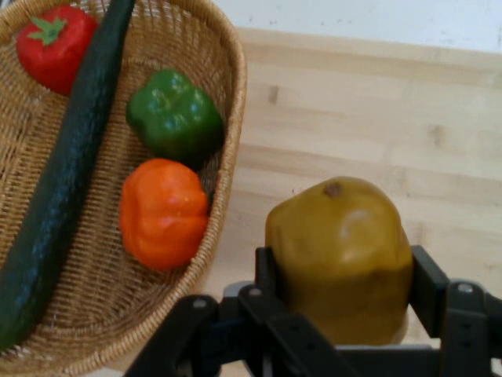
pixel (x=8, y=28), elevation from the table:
6.9 centimeters
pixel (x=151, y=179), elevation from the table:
8.1 centimeters
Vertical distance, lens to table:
36.9 centimeters
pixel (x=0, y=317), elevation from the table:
4.8 centimeters
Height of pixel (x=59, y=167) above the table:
5.3 centimeters
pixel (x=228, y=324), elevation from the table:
23.8 centimeters
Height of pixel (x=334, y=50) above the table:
0.0 centimeters
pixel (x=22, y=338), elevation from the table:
3.3 centimeters
